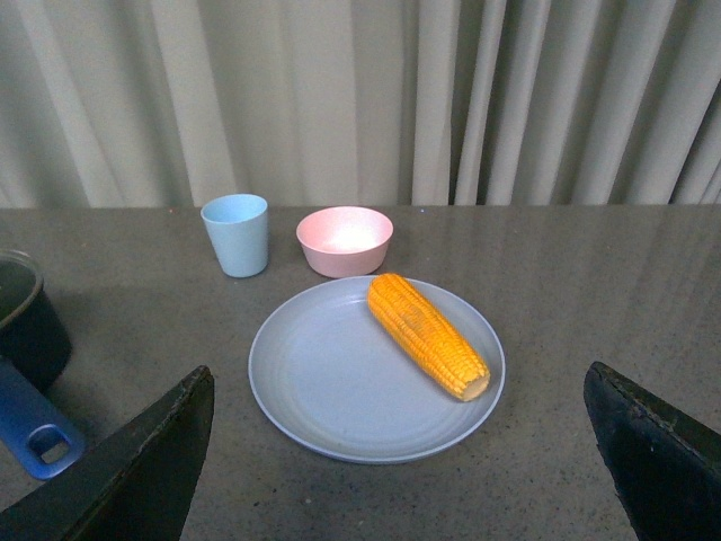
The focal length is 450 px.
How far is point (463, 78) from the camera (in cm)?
61.6
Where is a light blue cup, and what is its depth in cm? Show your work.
Pixel: (241, 258)
Endpoints: (234, 194), (234, 276)
Span in the image = 276 - 194 = 82 px
True span ≈ 10.5 cm
Depth = focal length * true span / span in the image = 450 * 10.5 / 82 = 57.6 cm
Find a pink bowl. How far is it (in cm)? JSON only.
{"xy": [344, 239], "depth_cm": 61.7}
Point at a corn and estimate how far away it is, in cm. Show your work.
Pixel: (407, 315)
Endpoints: (408, 354), (446, 319)
Span in the image = sqrt((446 - 408)^2 + (354 - 319)^2) = 52 px
True span ≈ 4.6 cm
Depth = focal length * true span / span in the image = 450 * 4.6 / 52 = 39.8 cm
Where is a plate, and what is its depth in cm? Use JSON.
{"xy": [334, 382], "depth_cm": 40.5}
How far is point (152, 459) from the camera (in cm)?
7.4
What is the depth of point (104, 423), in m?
0.376
